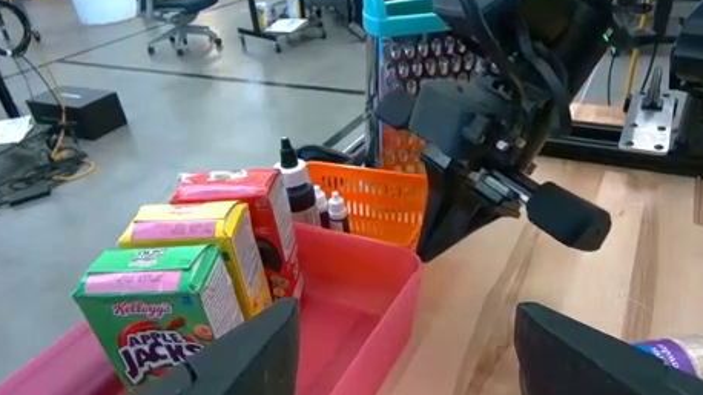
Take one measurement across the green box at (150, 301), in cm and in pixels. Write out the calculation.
Physical size ≈ 8.5 cm
Edge pixels: (94, 333), (224, 261)
Apparent size = √((224 - 94)² + (333 - 261)²) = 149 px
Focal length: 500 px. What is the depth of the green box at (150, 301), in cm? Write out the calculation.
Depth = focal length · physical size / apparent size = 500 · 8.5 / 149 = 28.5 cm
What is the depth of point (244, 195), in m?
0.336
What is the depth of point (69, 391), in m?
0.335
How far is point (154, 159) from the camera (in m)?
2.677
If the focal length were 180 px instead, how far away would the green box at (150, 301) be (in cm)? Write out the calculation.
Depth = focal length · physical size / apparent size = 180 · 8.5 / 149 = 10.3 cm
